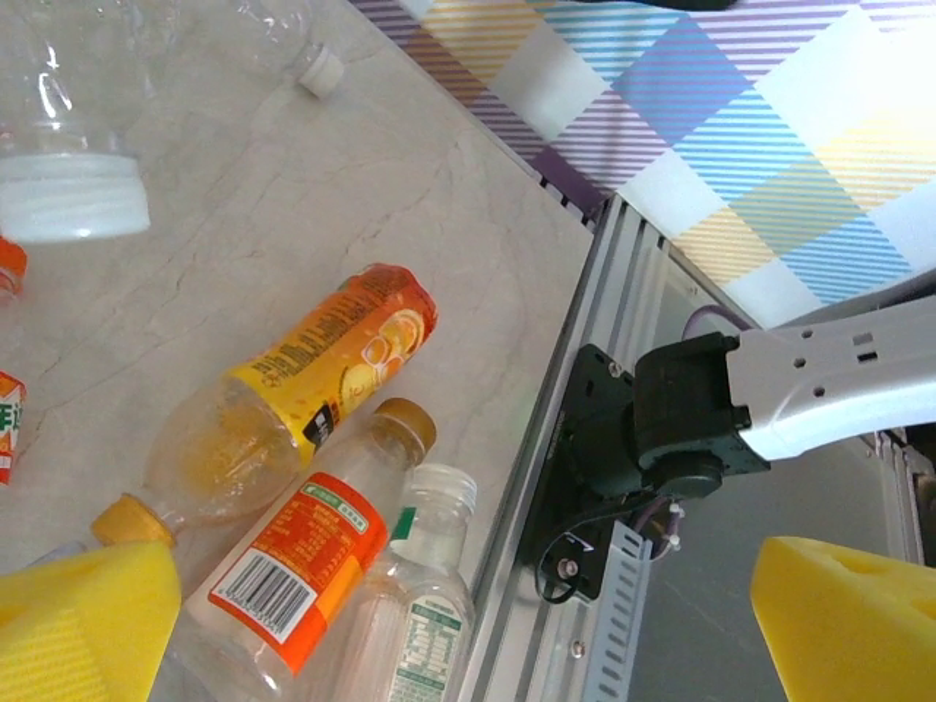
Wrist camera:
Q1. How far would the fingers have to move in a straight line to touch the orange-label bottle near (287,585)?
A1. around 178 millimeters

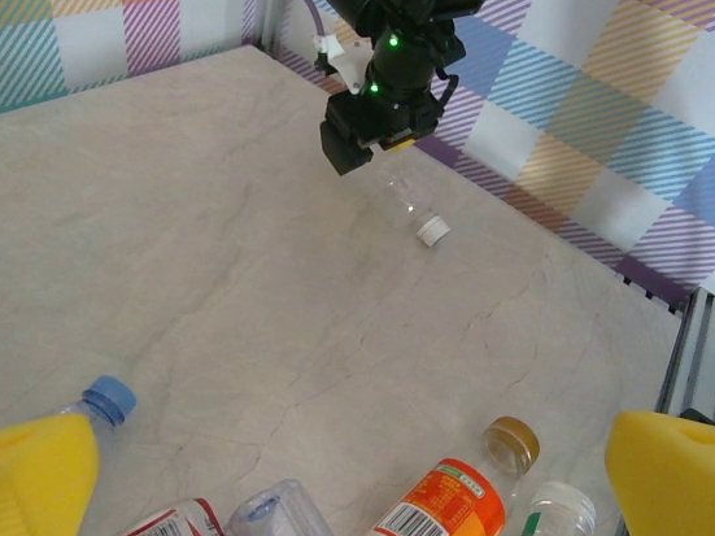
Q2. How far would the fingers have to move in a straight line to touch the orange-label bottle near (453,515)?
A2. around 254 millimeters

